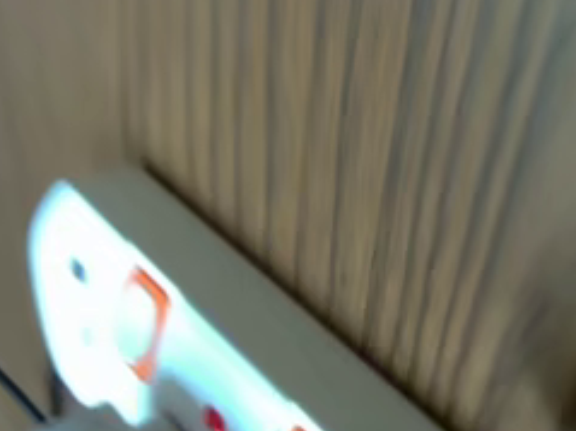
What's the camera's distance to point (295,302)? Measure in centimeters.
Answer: 15.8 cm.
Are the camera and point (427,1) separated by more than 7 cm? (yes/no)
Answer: Yes.
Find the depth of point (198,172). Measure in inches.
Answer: 7.0 in.
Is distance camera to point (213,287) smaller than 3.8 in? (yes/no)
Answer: No.
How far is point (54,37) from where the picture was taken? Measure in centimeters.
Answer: 22.0 cm.
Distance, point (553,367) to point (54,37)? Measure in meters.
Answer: 0.165 m.
